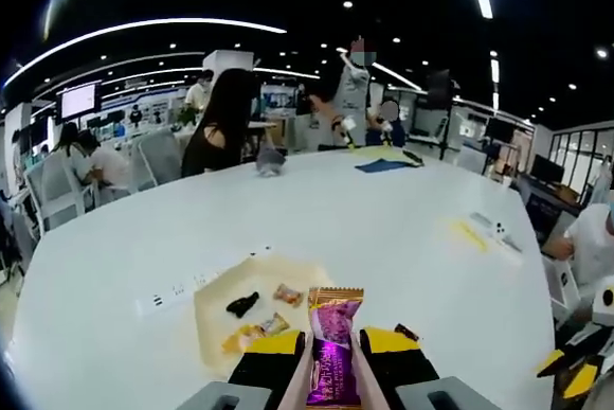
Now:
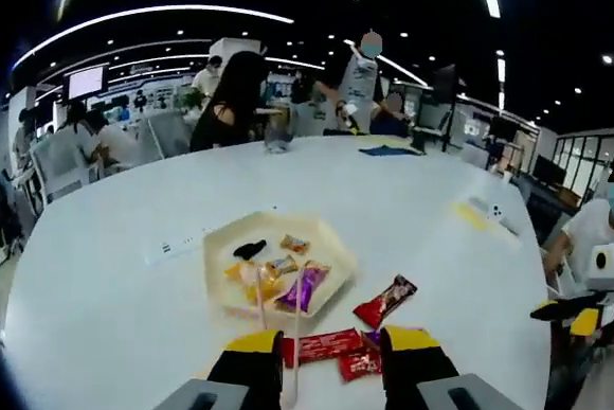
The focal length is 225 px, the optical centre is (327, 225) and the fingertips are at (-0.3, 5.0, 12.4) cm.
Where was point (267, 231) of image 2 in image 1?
[260, 280]
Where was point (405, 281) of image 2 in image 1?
[406, 330]
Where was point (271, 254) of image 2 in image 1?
[264, 309]
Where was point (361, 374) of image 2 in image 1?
out of view
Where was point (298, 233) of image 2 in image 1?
[292, 281]
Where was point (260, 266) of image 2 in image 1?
[251, 330]
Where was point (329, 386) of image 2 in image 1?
out of view
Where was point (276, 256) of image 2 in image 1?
[268, 314]
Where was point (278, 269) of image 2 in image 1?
[269, 332]
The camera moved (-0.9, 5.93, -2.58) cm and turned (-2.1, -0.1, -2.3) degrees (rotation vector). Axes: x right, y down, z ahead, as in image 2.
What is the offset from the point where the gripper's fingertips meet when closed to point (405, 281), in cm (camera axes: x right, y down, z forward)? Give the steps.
In image 1: (406, 330)
Lens distortion: too large to triangulate
Estimated depth ≈ 29.8 cm
Right of the camera ≈ 11.2 cm
Down from the camera ≈ 7.8 cm
From the fingertips = (right, down, depth) − fingertips = (11.2, 7.8, 29.8) − (-0.3, 5.0, 12.4) = (11.5, 2.8, 17.4) cm
Would closing now pinch that exact spot? no
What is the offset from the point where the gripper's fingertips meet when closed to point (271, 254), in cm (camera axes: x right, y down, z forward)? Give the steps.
In image 1: (264, 309)
Lens distortion: too large to triangulate
Estimated depth ≈ 32.3 cm
Right of the camera ≈ -8.2 cm
Down from the camera ≈ 4.3 cm
From the fingertips = (right, down, depth) − fingertips = (-8.2, 4.3, 32.3) − (-0.3, 5.0, 12.4) = (-7.9, -0.7, 19.9) cm
Would closing now pinch that exact spot? no
